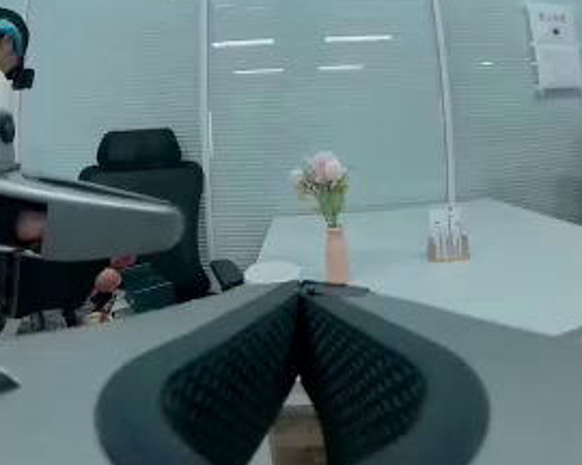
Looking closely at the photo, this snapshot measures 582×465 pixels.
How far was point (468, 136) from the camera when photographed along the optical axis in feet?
4.420

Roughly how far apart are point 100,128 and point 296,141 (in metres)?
0.962

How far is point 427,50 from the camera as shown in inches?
48.56

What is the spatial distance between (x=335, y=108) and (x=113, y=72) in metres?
1.089

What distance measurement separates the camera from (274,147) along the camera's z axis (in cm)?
138.3

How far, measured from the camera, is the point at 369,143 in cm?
136.3

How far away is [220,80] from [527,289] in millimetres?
1331

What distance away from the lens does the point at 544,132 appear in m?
1.328

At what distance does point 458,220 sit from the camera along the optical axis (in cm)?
82.3

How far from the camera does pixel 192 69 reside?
1.298 meters

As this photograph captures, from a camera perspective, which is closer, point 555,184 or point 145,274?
point 145,274

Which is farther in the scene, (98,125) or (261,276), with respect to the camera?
(98,125)

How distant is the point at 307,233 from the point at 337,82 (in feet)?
2.205

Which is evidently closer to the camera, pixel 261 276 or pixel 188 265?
pixel 261 276

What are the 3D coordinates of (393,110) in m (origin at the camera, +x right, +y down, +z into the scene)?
(0.460, -0.518, 1.319)

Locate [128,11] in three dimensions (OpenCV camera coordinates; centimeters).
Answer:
(-82.4, -101.3, 122.2)

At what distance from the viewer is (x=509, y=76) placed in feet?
4.117

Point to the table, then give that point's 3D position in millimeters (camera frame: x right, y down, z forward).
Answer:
(557, 274), at (586, 135, 636)
